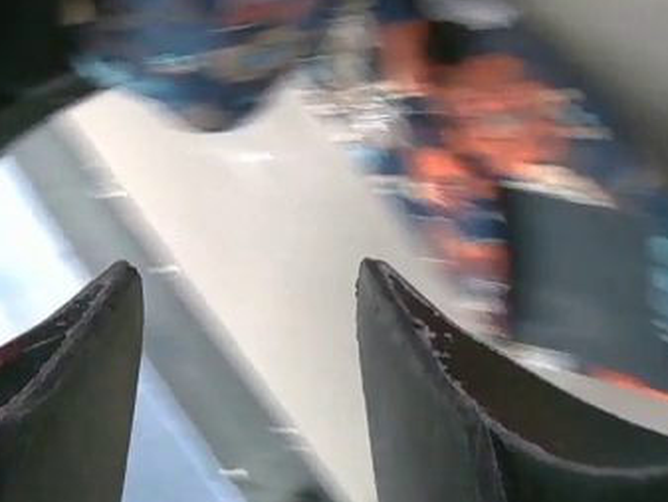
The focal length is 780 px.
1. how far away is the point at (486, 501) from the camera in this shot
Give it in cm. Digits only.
7.0
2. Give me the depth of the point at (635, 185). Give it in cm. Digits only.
16.8
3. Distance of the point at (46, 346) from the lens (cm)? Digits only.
9.9
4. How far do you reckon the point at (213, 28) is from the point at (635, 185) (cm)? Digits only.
10.1
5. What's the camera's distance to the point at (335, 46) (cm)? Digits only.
20.1
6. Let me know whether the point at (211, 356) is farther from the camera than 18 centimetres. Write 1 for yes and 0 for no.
1
